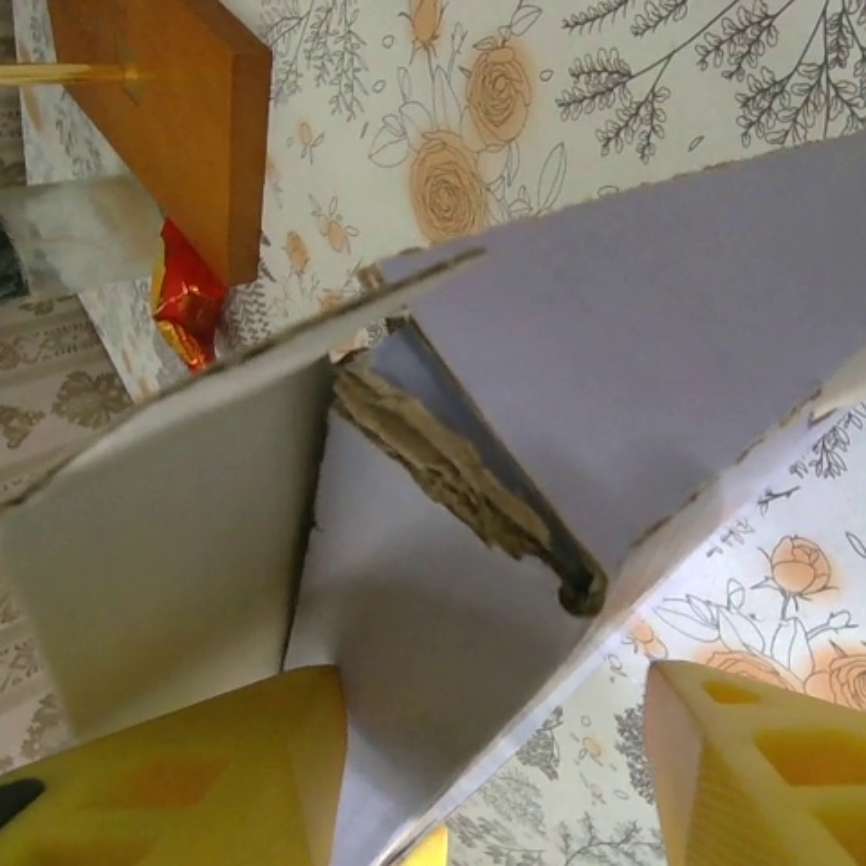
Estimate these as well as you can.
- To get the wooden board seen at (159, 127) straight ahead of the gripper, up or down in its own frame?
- Up.
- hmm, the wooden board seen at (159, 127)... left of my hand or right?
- Left.
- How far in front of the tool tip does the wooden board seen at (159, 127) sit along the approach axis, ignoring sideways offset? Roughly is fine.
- 0.31 m.
